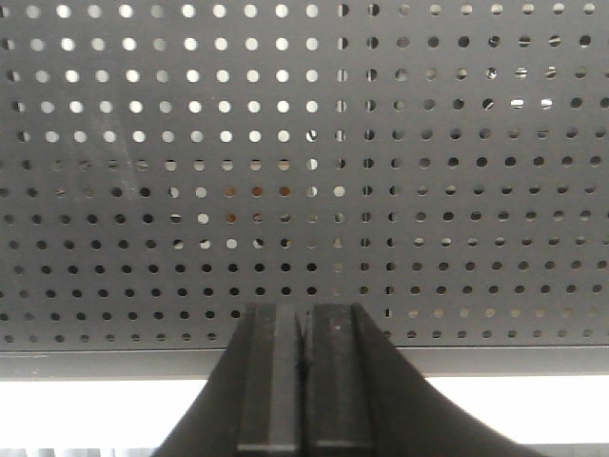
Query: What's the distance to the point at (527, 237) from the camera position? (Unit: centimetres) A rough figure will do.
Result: 28 centimetres
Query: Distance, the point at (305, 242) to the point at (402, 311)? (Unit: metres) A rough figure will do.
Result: 0.08 metres
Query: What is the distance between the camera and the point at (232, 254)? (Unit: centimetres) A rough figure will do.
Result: 28 centimetres
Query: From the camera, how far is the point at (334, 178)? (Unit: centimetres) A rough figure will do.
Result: 26 centimetres
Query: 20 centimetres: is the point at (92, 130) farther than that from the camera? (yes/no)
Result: yes
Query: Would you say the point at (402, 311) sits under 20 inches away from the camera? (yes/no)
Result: yes
